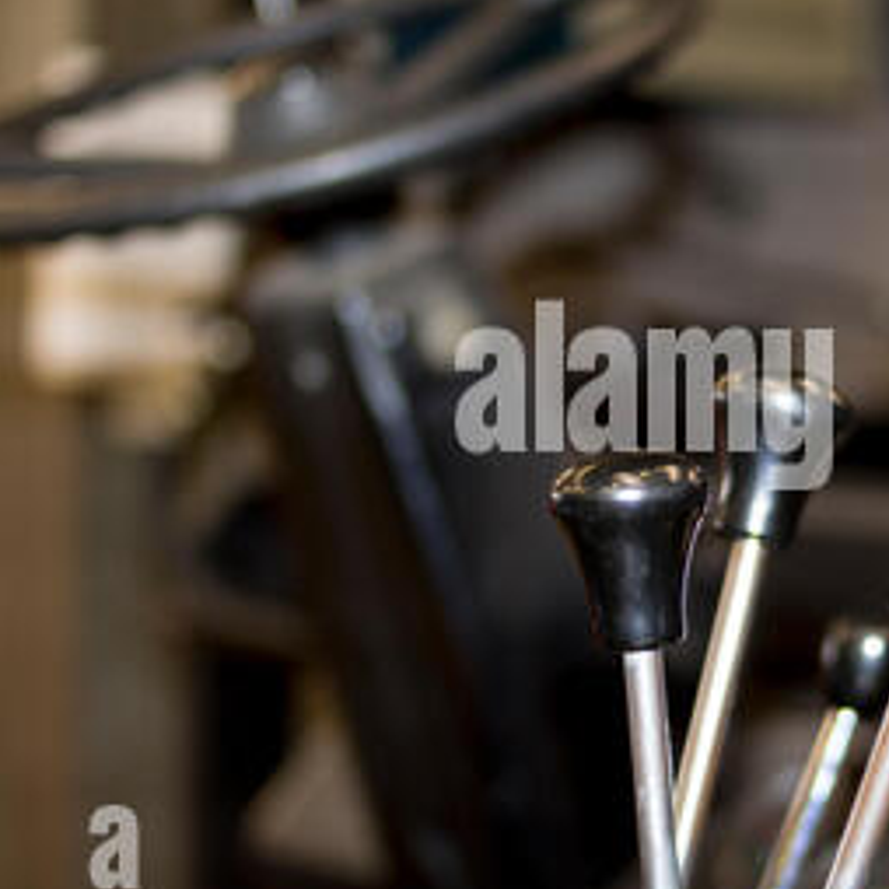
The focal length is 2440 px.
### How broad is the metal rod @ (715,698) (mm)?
10 mm

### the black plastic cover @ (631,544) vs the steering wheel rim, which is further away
The steering wheel rim

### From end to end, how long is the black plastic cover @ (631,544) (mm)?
50 mm

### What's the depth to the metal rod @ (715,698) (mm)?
658 mm

